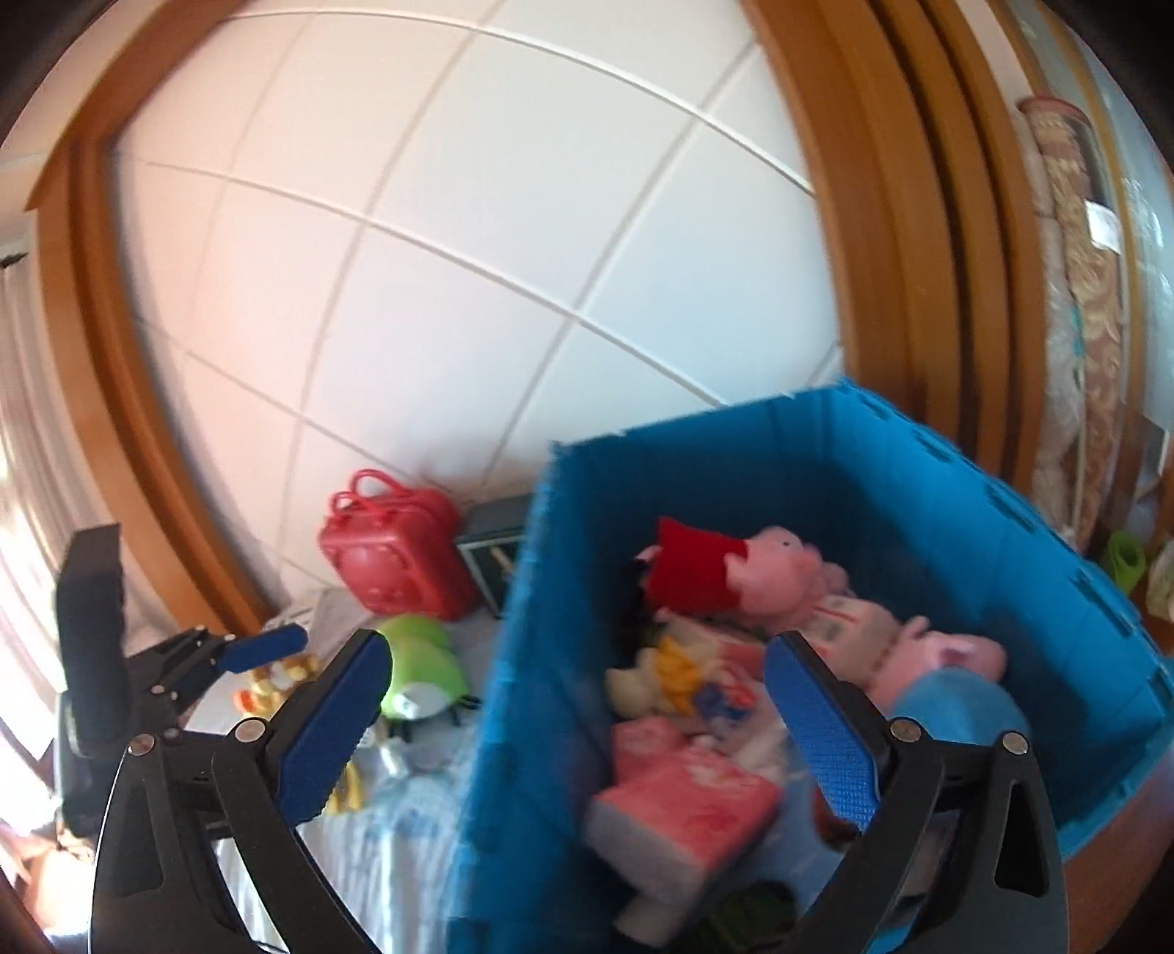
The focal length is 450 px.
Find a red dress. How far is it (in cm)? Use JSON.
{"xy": [723, 569], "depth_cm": 44.8}
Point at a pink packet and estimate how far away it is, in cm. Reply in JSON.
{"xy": [683, 800], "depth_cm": 22.5}
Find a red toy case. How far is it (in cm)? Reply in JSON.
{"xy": [397, 562], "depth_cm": 68.9}
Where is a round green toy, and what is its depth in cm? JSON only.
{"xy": [419, 665], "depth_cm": 57.5}
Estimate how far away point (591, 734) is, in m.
0.32
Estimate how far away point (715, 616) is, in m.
0.46
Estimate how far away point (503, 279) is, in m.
0.67
